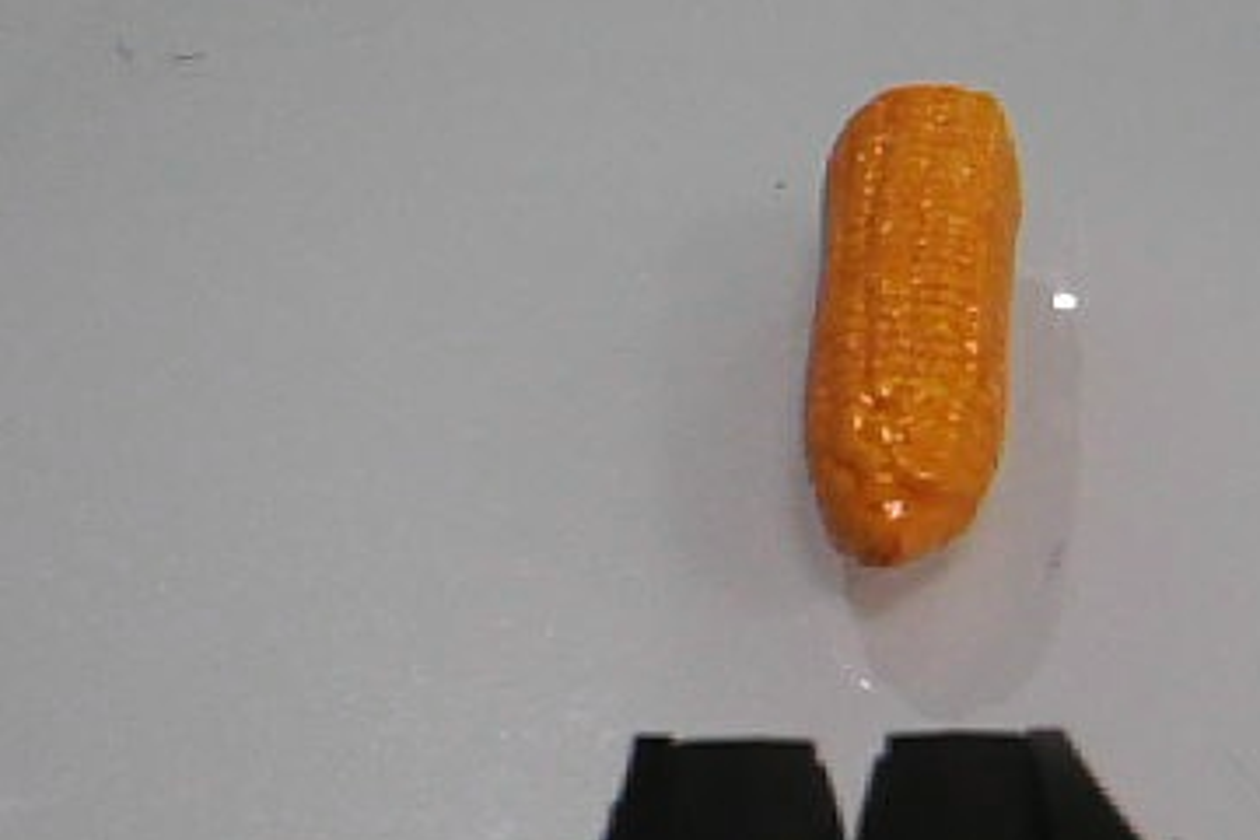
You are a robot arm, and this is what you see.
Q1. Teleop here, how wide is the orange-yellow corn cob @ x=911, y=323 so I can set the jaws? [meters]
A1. 0.039 m

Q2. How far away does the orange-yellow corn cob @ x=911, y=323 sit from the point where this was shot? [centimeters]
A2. 32.7 cm

